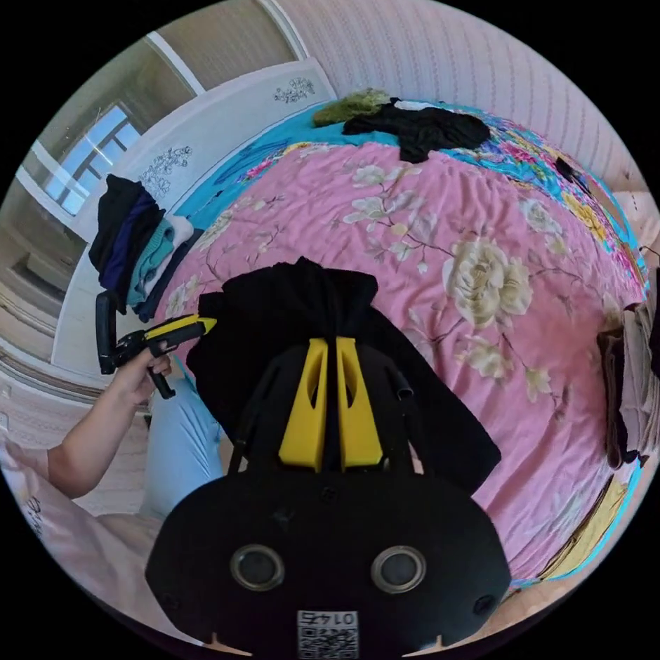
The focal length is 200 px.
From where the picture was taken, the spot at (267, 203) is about 20 inches away.
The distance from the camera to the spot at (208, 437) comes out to 15 inches.
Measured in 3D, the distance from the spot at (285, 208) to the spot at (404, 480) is 22 inches.
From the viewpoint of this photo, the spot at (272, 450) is 2 inches away.
